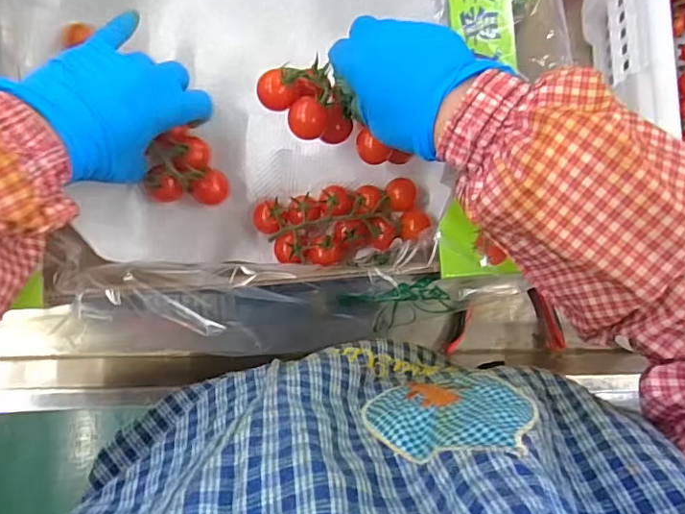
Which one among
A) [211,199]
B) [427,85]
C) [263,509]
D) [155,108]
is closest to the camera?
[263,509]

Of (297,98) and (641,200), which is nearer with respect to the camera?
(641,200)

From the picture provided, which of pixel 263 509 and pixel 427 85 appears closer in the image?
pixel 263 509

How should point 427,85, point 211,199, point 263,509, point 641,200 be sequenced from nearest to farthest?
point 263,509, point 641,200, point 427,85, point 211,199

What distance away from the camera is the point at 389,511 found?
7.77 inches

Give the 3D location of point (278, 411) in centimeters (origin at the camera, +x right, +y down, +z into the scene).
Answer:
(-2.8, 6.9, 24.3)

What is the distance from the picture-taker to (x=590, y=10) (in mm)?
555

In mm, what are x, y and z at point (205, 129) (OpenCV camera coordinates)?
(-105, -99, 417)

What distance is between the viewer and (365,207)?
0.41 meters

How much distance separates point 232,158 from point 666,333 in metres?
0.31

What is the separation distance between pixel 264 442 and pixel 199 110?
0.789 ft

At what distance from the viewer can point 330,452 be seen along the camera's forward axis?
0.720ft

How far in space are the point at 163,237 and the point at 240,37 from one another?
167 mm

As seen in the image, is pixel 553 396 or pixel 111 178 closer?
pixel 553 396

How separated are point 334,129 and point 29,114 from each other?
179 millimetres

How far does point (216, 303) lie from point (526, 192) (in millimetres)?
239

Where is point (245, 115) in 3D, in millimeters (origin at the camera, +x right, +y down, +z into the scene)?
(-74, -108, 413)

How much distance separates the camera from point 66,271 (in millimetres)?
335

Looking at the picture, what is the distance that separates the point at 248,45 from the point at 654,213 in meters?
0.32

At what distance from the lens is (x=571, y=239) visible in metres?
0.24

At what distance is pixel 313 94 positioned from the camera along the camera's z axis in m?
0.34

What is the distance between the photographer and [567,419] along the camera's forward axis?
0.27 metres

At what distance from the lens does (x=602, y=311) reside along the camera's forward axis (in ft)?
0.87
